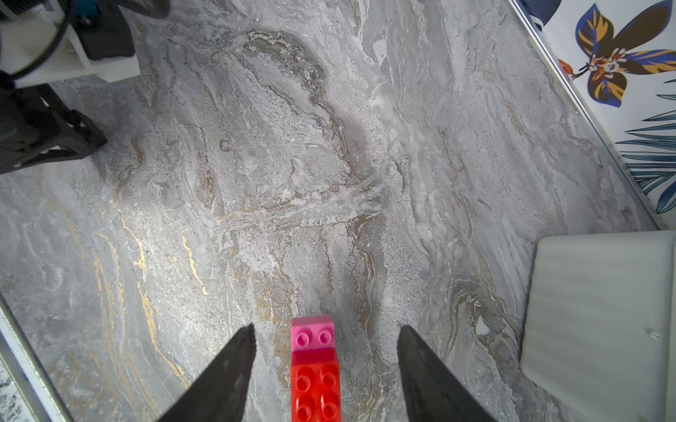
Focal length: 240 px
<question>How far back from the lens is the surface at [393, 386]? Give it in cm.</question>
<answer>Roughly 27.5 centimetres.</answer>
<question>How far is the red toy block at pixel [316, 379] from where the picture was taken? Give it in cm.</question>
<answer>Roughly 15.9 centimetres.</answer>
<question>Check whether the distance from the camera to the surface at [427, 295] exceeds 18 centimetres. Write 1 for yes and 0 for no.</question>
<answer>1</answer>
<question>depth from camera for the surface at [517, 314]
Give it in cm.</question>
<answer>Roughly 31.3 centimetres.</answer>
<question>How far is the red toy block at pixel [316, 379] located from the surface at [517, 314]? Give it in cm.</question>
<answer>Roughly 30.2 centimetres.</answer>
<question>Work out which of the surface at [607, 354] and the surface at [550, 345] is closer to the camera.</question>
<answer>The surface at [607, 354].</answer>
